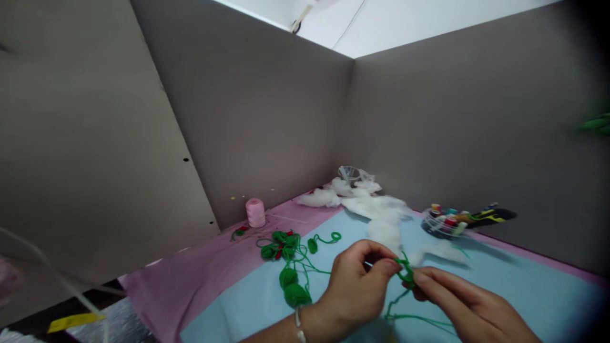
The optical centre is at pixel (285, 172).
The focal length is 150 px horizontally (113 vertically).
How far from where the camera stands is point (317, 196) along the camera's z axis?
506 mm

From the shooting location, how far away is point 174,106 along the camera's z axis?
0.24 metres

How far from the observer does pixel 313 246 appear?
1.213 feet

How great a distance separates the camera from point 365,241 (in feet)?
0.68

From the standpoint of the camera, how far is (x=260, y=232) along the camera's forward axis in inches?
16.35

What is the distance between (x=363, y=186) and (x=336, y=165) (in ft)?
0.56

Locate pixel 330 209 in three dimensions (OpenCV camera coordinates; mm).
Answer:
(158, 174, 524)

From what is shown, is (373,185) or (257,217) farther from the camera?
(373,185)

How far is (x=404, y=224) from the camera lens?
0.46m

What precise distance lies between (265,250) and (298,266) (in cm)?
8.3

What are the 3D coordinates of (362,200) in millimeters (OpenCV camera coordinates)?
(250, 124, 490)

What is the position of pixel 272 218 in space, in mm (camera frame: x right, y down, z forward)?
(-42, 200, 476)

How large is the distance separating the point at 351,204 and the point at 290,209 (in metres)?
0.20

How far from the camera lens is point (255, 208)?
1.340 ft

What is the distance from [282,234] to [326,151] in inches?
17.63

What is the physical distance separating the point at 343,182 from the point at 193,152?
474 mm

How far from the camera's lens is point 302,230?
42.8cm

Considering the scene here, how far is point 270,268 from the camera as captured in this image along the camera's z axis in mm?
327

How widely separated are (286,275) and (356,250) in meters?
0.18
